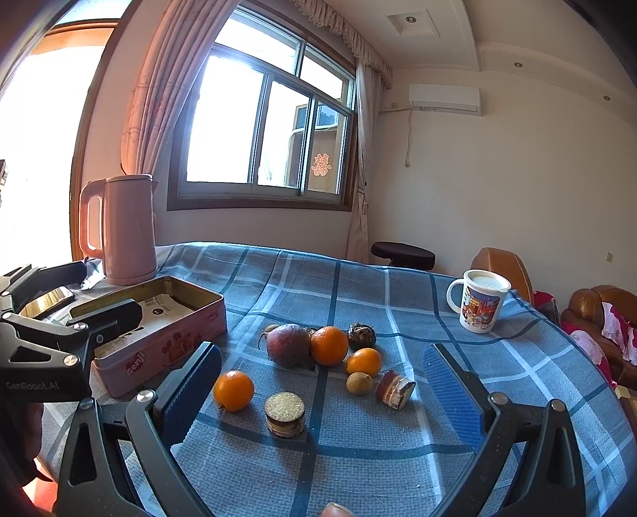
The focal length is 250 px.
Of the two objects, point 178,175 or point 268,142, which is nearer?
point 178,175

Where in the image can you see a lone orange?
[234,390]

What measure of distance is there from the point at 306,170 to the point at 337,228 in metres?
0.71

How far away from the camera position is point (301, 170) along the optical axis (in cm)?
189.4

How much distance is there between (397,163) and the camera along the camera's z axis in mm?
2388

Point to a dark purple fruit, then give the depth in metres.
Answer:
(288,344), 0.250 metres

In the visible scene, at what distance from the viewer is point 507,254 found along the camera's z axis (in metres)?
1.19

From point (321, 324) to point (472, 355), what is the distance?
24.8cm

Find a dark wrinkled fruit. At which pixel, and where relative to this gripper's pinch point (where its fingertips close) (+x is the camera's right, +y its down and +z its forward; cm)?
(361, 336), offset (5.2, 4.7, 18.4)

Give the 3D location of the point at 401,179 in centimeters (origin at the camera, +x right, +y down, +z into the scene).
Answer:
(86.0, -101.8, 240.1)

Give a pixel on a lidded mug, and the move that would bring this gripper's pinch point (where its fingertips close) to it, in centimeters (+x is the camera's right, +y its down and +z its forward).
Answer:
[480,302], offset (27.7, 1.3, 23.2)

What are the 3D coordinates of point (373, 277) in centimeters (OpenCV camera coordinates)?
(10.8, 0.7, 49.7)

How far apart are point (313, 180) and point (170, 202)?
1.36 meters

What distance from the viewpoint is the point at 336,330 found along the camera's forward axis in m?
0.28

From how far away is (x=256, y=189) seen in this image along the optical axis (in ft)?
5.15

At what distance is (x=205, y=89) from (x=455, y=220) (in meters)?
2.39

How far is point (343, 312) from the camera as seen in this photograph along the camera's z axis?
420 millimetres

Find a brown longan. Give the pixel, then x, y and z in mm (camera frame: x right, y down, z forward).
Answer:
(359, 383), at (38, 111, 227)

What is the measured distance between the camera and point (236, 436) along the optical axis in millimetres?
163

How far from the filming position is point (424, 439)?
17.1 cm

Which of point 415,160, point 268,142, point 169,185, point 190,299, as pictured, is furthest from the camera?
point 415,160

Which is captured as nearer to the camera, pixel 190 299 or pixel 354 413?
pixel 354 413
